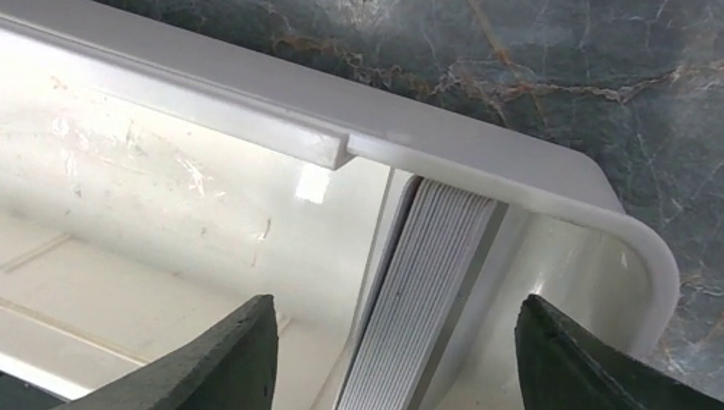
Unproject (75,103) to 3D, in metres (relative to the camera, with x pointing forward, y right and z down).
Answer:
(0.210, -0.092, -0.033)

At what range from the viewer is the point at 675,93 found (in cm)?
15.5

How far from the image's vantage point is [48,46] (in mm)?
128

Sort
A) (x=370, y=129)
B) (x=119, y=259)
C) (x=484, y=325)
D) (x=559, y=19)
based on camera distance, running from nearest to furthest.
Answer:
(x=370, y=129) < (x=559, y=19) < (x=484, y=325) < (x=119, y=259)

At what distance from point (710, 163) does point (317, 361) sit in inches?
4.97

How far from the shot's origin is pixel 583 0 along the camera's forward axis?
0.508ft

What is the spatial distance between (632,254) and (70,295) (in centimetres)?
16.8

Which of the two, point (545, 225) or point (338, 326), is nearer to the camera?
point (545, 225)

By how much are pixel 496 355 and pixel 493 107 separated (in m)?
0.077

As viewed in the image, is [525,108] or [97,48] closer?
[97,48]

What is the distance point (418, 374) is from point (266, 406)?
0.036 m

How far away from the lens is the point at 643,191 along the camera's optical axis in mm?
165

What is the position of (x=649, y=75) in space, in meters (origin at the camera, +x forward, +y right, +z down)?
(0.156, 0.073, -0.033)

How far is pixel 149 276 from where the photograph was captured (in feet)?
0.712

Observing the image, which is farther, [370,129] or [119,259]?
[119,259]

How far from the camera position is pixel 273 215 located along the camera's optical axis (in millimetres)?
201

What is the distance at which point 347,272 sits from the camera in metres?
0.199

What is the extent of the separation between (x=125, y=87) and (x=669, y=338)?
159 mm

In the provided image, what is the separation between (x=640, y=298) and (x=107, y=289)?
0.537 feet

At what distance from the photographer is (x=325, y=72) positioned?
0.599 ft

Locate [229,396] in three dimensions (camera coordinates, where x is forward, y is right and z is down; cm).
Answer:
(10.7, -2.3, 3.3)

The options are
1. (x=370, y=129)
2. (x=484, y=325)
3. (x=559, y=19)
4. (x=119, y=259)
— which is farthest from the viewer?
(x=119, y=259)

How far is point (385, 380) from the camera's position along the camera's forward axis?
0.148 m
